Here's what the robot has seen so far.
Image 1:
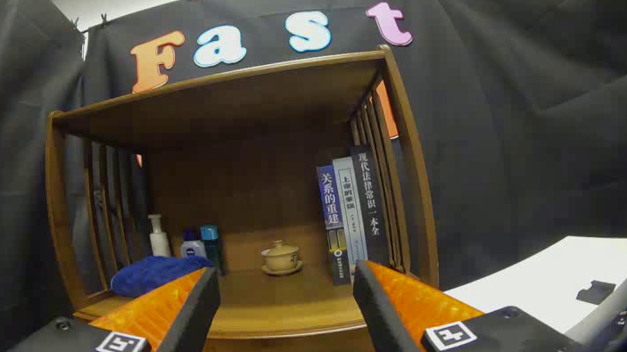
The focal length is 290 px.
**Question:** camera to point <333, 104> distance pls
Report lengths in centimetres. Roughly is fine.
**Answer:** 61 cm

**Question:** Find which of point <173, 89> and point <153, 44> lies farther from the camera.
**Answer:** point <153, 44>

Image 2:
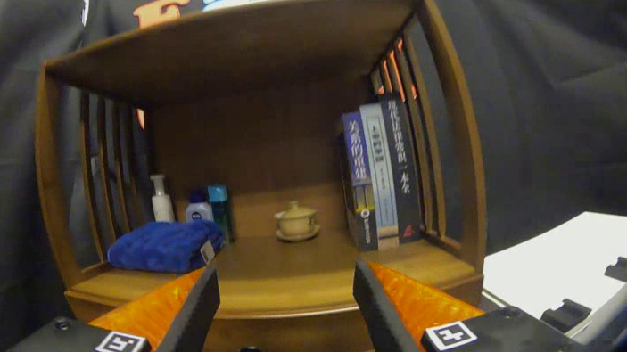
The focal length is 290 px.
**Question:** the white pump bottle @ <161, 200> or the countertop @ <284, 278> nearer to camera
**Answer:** the countertop

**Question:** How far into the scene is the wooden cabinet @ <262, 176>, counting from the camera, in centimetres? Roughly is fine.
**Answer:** 67 cm

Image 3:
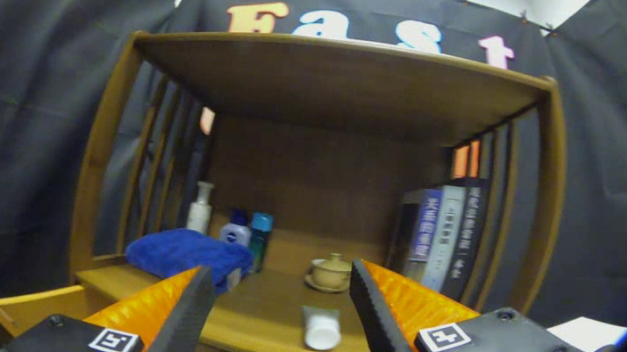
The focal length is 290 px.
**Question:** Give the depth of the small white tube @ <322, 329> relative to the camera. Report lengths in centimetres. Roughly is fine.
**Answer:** 29 cm

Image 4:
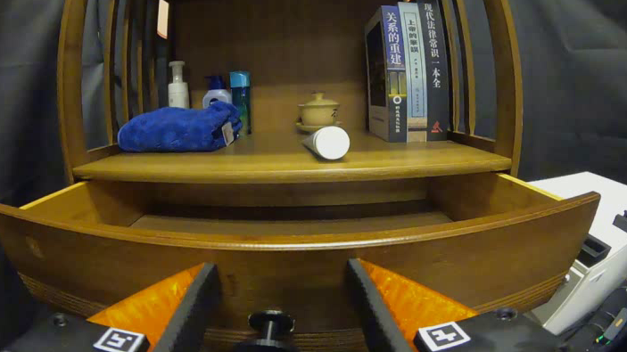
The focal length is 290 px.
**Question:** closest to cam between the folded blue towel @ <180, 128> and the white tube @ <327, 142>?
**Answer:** the white tube

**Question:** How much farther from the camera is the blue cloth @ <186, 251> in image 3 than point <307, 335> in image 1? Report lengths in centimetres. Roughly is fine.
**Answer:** 7 cm

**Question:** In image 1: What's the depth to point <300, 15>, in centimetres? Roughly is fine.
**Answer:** 115 cm

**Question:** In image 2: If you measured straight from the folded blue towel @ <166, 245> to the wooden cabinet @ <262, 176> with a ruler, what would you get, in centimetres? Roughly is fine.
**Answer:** 31 cm

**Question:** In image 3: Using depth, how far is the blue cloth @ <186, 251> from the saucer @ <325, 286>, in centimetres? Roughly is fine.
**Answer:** 26 cm

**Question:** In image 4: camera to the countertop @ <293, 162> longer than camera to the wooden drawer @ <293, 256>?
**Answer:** yes

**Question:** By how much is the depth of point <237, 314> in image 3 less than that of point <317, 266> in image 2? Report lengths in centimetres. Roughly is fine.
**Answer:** 8 cm

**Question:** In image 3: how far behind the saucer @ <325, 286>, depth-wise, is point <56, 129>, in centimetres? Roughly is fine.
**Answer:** 10 cm

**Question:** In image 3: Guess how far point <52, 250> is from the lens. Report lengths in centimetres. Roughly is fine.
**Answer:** 64 cm

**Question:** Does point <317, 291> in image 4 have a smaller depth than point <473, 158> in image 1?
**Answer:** yes

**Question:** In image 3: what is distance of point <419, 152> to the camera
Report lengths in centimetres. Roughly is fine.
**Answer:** 61 cm

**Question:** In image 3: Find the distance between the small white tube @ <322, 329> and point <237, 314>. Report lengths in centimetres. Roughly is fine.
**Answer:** 13 cm

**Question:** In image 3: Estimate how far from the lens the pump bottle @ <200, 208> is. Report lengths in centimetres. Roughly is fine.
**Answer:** 58 cm

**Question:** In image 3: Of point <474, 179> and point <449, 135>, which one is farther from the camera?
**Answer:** point <449, 135>

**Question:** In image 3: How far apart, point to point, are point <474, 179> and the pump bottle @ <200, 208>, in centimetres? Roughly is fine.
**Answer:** 52 cm

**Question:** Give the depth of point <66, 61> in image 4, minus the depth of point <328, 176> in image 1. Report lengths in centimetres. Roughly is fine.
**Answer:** -29 cm

